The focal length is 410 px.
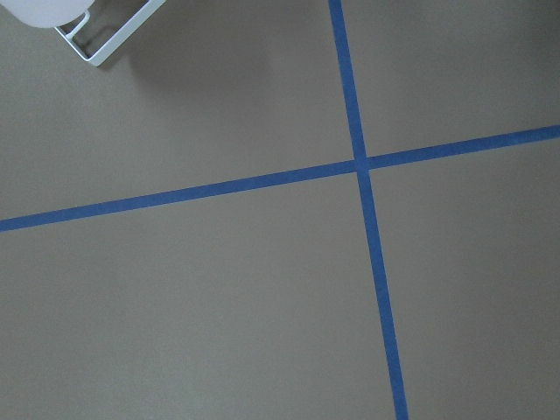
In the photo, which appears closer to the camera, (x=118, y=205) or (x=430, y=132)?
(x=430, y=132)

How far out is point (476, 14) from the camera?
1.041ft

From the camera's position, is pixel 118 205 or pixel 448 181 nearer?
pixel 448 181

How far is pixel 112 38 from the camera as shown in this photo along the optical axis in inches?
13.04

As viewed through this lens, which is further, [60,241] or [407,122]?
[60,241]

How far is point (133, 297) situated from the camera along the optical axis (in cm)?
34.9

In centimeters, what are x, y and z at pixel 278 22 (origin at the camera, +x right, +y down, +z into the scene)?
(-0.1, -15.4, 33.0)

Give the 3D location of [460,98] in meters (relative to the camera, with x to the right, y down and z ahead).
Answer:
(0.142, -0.090, 0.321)

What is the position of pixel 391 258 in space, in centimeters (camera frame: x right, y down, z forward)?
(9.0, 3.7, 32.9)

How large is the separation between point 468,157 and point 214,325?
24.8 cm

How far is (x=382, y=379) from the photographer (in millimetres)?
333

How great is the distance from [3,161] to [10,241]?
7.0 centimetres

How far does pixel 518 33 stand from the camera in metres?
0.32

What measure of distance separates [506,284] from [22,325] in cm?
41.1

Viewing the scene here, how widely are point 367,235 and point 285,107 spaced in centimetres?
12.4

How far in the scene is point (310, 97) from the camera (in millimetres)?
330

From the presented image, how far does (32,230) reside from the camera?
0.35m

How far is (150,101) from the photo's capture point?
1.120ft

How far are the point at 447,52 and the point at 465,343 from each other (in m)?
0.23

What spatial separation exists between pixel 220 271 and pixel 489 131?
0.798ft

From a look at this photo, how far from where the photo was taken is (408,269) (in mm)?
328
